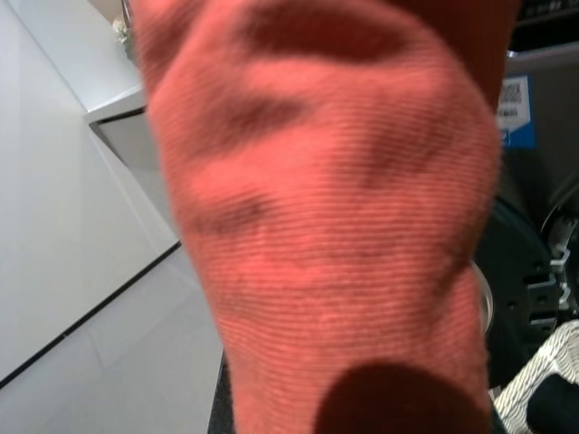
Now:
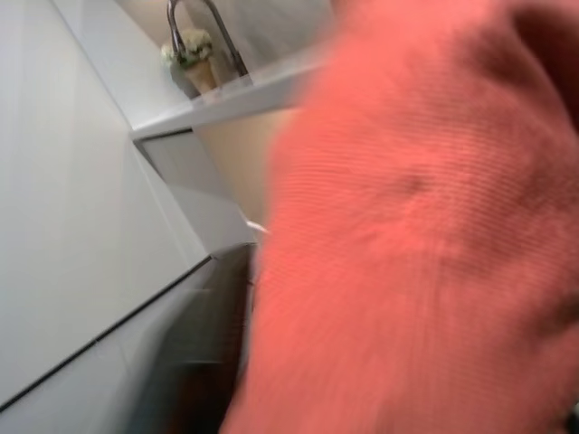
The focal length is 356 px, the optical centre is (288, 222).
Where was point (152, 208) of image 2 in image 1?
[115, 195]
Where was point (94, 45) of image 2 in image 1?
[36, 20]
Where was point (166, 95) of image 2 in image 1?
[121, 74]
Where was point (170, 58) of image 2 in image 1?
[123, 34]
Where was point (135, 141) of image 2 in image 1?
[91, 124]
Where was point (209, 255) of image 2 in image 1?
[178, 240]
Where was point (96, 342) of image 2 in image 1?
[65, 336]
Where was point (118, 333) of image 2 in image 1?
[87, 325]
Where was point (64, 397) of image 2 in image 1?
[34, 394]
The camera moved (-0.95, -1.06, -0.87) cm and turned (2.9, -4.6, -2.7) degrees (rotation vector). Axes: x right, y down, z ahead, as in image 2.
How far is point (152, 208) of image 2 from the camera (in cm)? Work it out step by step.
In image 1: (115, 195)
Lens distortion: small
With the camera's turn undone = (115, 195) rotated by (-2.9, 4.6, 2.7) degrees = (151, 207)
Disparity in x = 151 - 152 = -1 px, too small to triangulate
Estimated depth ≈ 175.3 cm
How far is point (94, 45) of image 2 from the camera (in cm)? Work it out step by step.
In image 1: (36, 20)
Lens distortion: small
With the camera's turn undone = (36, 20) rotated by (-2.9, 4.6, 2.7) degrees = (91, 42)
Disparity in x = 91 - 94 = -3 px, too small to triangulate
Estimated depth ≈ 146.9 cm
